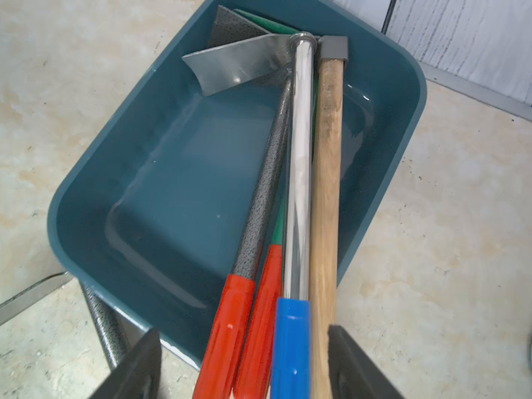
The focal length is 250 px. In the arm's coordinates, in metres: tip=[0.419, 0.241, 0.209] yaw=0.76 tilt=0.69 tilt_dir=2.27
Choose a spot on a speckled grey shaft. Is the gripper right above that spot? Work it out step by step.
Speckled grey shaft: pixel (268, 181)
Where the gripper would land: (242, 289)
Offset right in the picture ≈ 0.023 m
Offset up in the picture ≈ 0.085 m
Picture right, in the arm's axes = (cos(yaw), sin(yaw)) = (cos(0.76), sin(0.76)) = (0.725, 0.689)
Picture up, in the arm's axes = (-sin(yaw), cos(yaw)) = (-0.689, 0.725)
Move = offset right × picture right + offset up × picture up = 0.023 × (0.725, 0.689) + 0.085 × (-0.689, 0.725) = (-0.042, 0.077) m
Target = tip + move = (0.419, 0.241) + (-0.042, 0.077) = (0.377, 0.318) m
Distance to move = √((-0.042)² + 0.077²) = 0.088 m
Lined up (within 0.02 m)? 0.088 ≥ 0.02, so no
